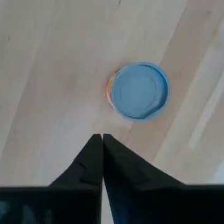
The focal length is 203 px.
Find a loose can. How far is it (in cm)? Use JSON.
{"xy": [139, 91], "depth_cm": 21.8}
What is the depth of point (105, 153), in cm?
8.9
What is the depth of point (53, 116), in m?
0.247
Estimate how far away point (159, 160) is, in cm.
26.7
